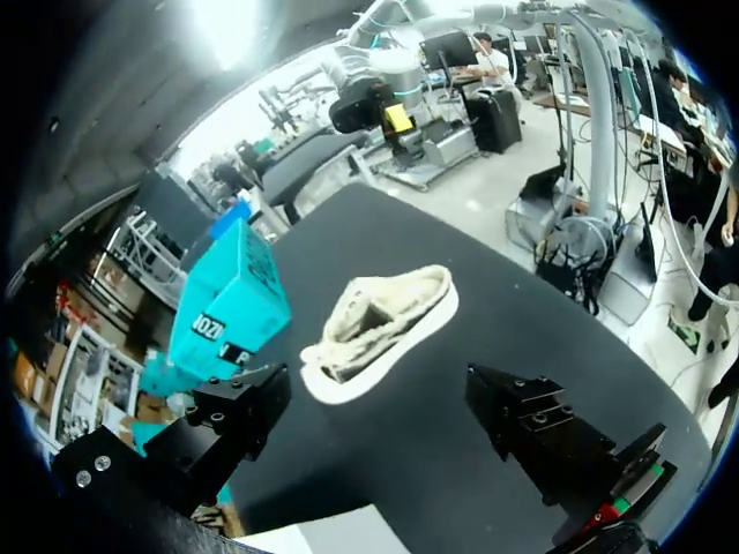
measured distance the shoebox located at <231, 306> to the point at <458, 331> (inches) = 16
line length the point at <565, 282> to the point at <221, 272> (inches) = 54
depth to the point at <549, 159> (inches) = 58
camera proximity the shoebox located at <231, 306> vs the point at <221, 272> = shoebox located at <231, 306>
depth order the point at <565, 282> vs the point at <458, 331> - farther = point at <565, 282>
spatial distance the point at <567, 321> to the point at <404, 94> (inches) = 22
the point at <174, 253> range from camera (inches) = 111
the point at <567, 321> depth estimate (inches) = 10
